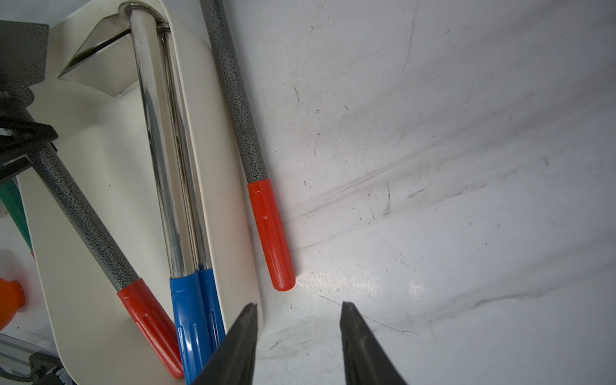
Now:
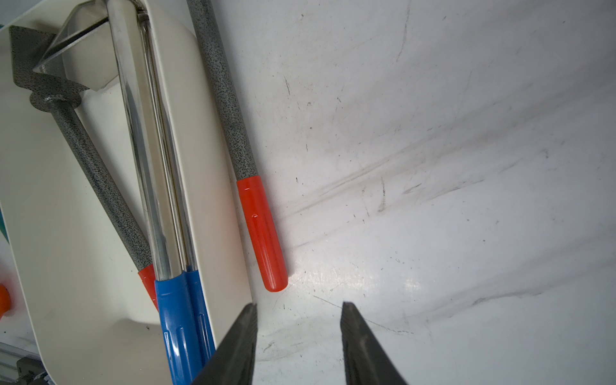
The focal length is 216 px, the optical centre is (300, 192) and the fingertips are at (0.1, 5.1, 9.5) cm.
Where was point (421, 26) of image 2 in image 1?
[425, 38]
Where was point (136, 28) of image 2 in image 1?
[156, 39]
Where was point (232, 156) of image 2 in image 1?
[244, 160]
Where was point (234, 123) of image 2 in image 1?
[246, 129]
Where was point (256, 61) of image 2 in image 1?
[267, 71]
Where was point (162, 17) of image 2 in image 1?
[180, 28]
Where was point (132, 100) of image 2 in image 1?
[152, 106]
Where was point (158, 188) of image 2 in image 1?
[174, 189]
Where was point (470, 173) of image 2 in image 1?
[472, 179]
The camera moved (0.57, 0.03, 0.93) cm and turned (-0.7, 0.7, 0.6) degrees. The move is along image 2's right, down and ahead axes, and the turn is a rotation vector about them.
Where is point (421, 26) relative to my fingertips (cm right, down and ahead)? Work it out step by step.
In image 1: (425, 38)
Lens distortion: small
Corrected for the turn = (425, 38) rotated by (0.7, -0.7, -0.6) degrees = (421, 34)
Shift in y = 34 − 26 = 8 px, too small to triangulate
Estimated depth ≈ 17.6 cm
Right of the camera ≈ 9.9 cm
Down from the camera ≈ -12.7 cm
Offset = (right, down, depth) − fingertips = (9.9, -12.7, 17.6) − (0.1, 5.1, 9.5) = (9.8, -17.8, 8.1) cm
Between the fingers? no
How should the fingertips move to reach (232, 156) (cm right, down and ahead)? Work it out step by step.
In image 1: (244, 160)
Lens distortion: small
Corrected for the turn = (244, 160) rotated by (0.7, -0.7, -0.6) degrees = (241, 158)
Shift in x = 241 − 232 = 9 px, too small to triangulate
Estimated depth ≈ 20.9 cm
Right of the camera ≈ -6.5 cm
Down from the camera ≈ -3.2 cm
Offset = (right, down, depth) − fingertips = (-6.5, -3.2, 20.9) − (0.1, 5.1, 9.5) = (-6.6, -8.3, 11.4) cm
Between the fingers? no
